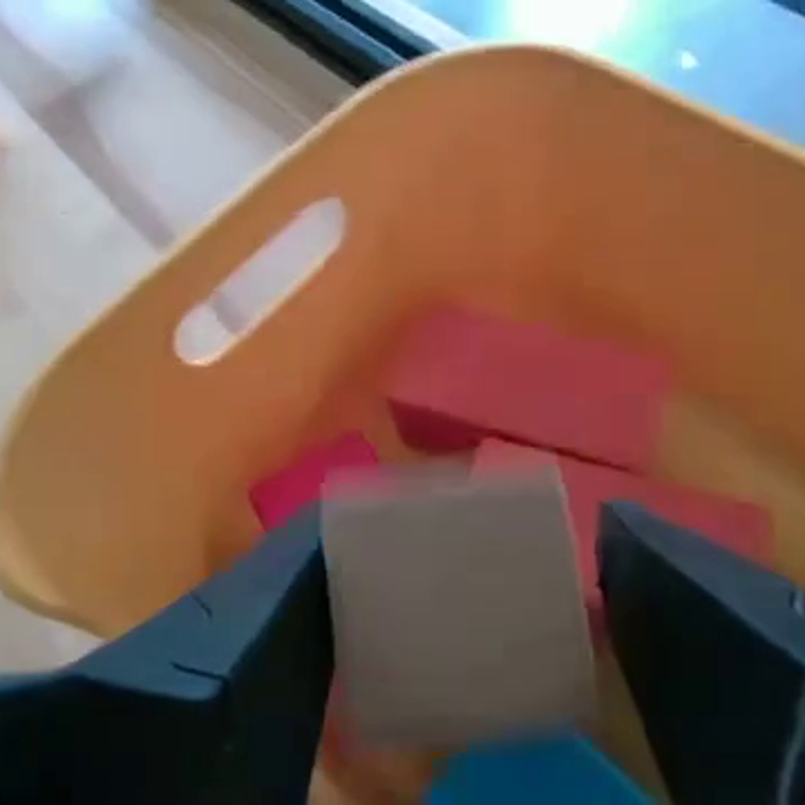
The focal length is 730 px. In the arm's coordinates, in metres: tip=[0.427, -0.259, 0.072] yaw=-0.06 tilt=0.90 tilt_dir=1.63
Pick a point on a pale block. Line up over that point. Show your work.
Pale block: pixel (459, 586)
Going straight down, the gripper lands at: (480, 526)
Error right in the image: about -0.002 m
Error up in the image: about -0.014 m
Image right, in the arm's axes = (cos(yaw), sin(yaw)) = (cos(-0.06), sin(-0.06)) = (0.998, -0.060)
Image up, in the arm's axes = (-sin(yaw), cos(yaw)) = (0.060, 0.998)
Move = error right * image right + error up * image up = -0.002 * (0.998, -0.060) + (-0.014) * (0.060, 0.998) = (-0.003, -0.014) m
Target = tip + move = (0.427, -0.259) + (-0.003, -0.014) = (0.424, -0.273) m
Distance to move = sqrt((-0.003)^2 + (-0.014)^2) = 0.014 m
Lined up before the move (within 0.02 m)? 0.014 < 0.02, so yes
